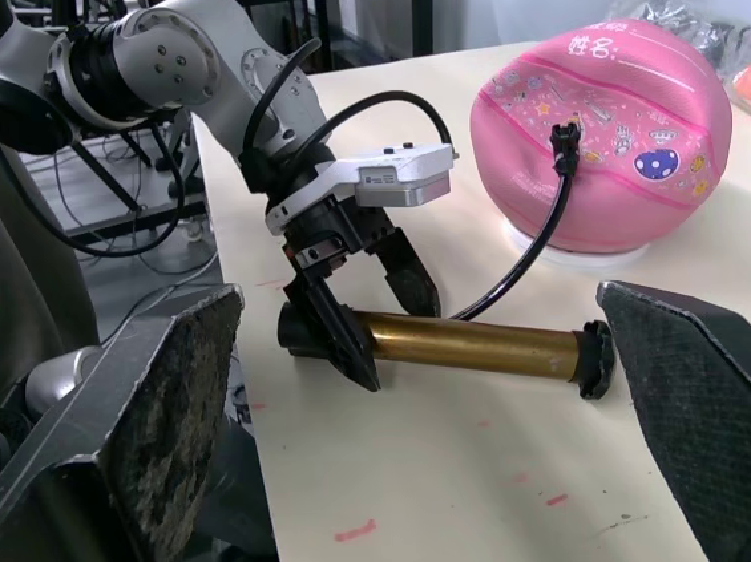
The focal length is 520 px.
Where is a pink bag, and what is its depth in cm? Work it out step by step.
Position in the image: (650, 106)
Opposite edges: (554, 38), (654, 238)
Span in the image = sqrt((654 - 554)**2 + (238 - 38)**2) = 224 px
True span ~ 15.4 cm
Distance from the camera = focal length * true span / span in the image = 520 * 15.4 / 224 = 35.8 cm
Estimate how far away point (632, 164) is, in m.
0.33
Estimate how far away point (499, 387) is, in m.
0.32
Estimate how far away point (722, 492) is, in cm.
6.8
